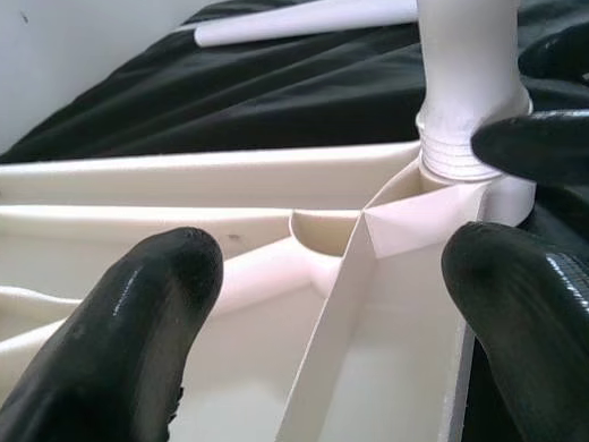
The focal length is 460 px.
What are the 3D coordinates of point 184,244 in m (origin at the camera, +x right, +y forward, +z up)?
(-0.021, 0.086, -0.004)

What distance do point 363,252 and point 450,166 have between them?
0.170ft

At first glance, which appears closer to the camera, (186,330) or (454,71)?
(186,330)

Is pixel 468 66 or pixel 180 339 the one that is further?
pixel 468 66

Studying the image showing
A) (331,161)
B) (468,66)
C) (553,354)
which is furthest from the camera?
(331,161)

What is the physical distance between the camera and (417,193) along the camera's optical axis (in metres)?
0.215

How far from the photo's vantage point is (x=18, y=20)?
0.577 meters

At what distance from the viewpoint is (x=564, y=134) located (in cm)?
16.2

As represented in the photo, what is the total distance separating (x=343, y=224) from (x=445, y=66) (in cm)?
7.7

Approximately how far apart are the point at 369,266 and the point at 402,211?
2.8cm

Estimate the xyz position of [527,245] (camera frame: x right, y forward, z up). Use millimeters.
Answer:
(39, 76, -4)

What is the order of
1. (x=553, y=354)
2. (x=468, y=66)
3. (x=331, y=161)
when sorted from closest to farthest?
(x=553, y=354) < (x=468, y=66) < (x=331, y=161)

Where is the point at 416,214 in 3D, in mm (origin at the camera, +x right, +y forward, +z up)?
(52, 197, 3)

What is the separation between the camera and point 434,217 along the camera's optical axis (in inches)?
7.76

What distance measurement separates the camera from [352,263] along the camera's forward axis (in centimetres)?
18.8

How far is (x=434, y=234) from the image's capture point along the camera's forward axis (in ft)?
0.660

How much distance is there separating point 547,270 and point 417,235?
133 mm

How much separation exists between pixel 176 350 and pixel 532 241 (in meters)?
0.064

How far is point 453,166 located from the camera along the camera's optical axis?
0.193 m

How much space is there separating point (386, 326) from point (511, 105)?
0.102 meters

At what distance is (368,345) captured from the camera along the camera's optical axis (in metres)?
0.178

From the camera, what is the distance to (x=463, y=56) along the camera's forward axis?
0.176 meters
